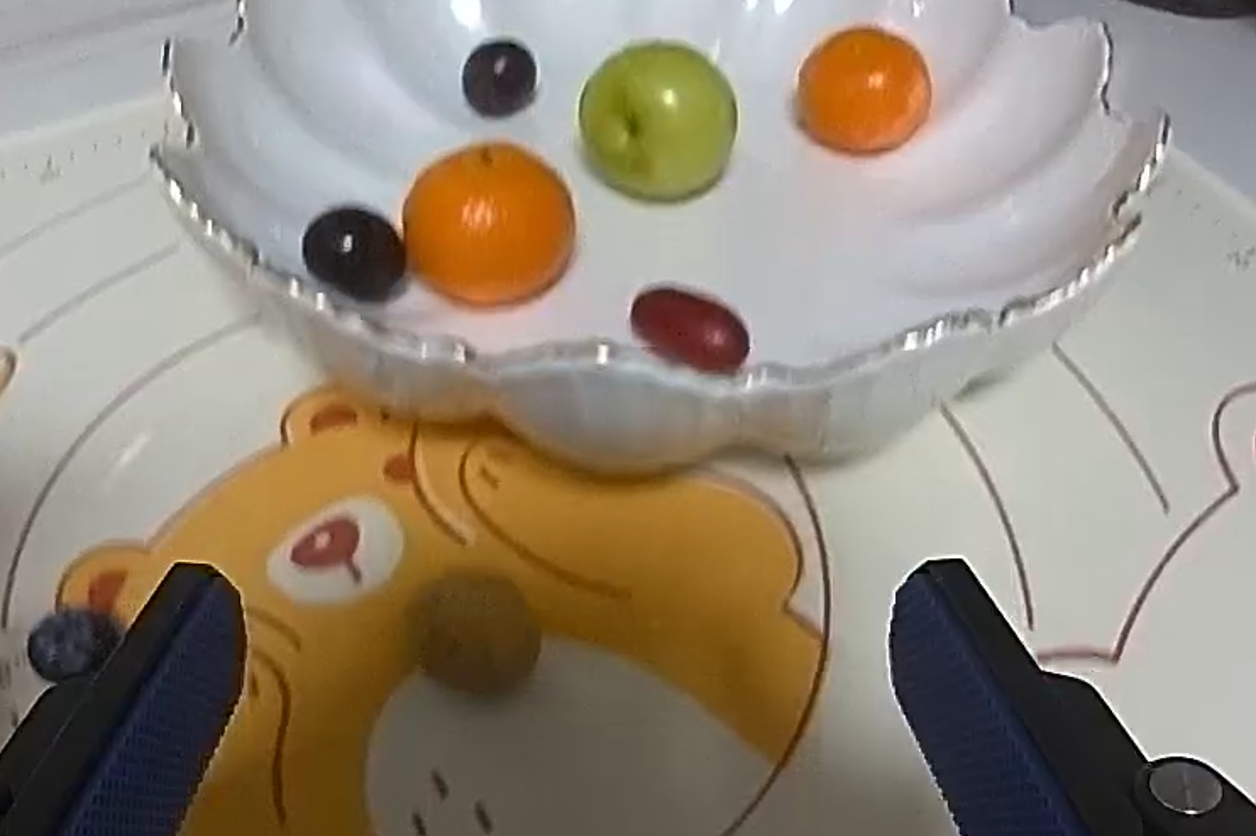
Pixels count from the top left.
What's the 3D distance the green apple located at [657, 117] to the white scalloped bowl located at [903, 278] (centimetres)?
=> 8.7 centimetres
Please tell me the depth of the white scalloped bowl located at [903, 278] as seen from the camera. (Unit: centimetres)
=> 29.9 centimetres
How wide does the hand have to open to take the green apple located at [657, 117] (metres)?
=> 0.048 metres
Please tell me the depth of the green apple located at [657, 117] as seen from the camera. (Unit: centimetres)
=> 30.5 centimetres
